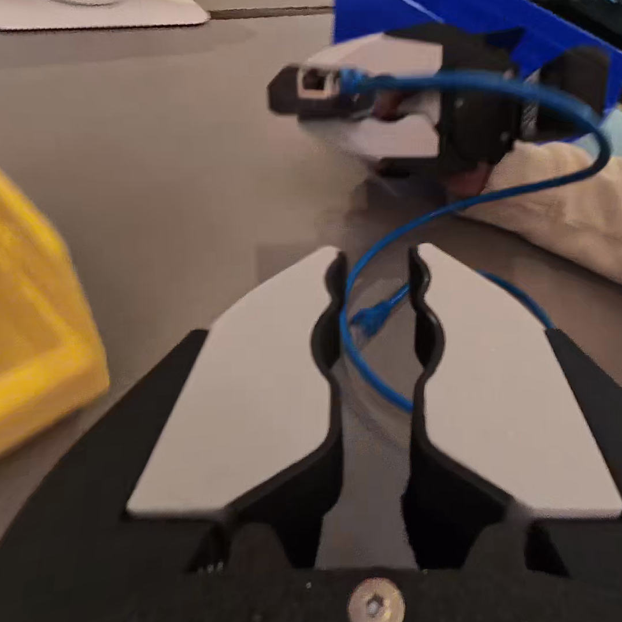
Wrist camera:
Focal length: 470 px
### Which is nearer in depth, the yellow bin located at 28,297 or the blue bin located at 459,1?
yellow bin

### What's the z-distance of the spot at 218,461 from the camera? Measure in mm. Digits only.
73

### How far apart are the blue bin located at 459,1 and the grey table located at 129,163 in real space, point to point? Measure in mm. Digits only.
495

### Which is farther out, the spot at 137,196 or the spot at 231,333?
spot at 137,196

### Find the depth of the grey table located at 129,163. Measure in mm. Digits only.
369

